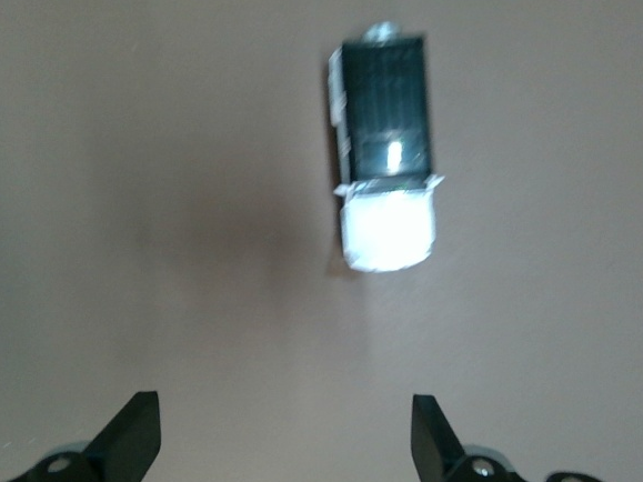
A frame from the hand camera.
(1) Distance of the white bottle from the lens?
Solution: I don't see a white bottle.
